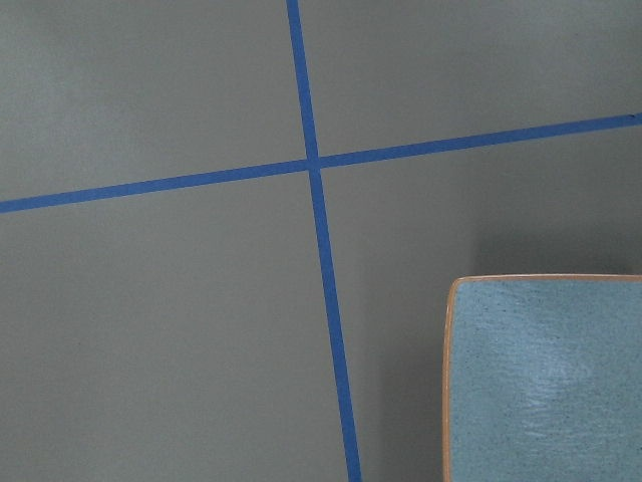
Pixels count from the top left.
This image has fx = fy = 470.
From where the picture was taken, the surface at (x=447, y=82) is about 40 cm away.
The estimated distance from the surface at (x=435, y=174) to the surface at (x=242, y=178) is 16 cm.
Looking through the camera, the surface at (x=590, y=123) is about 39 cm away.
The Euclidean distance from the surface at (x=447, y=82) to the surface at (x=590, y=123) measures 12 cm.
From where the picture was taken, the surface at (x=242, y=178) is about 39 cm away.
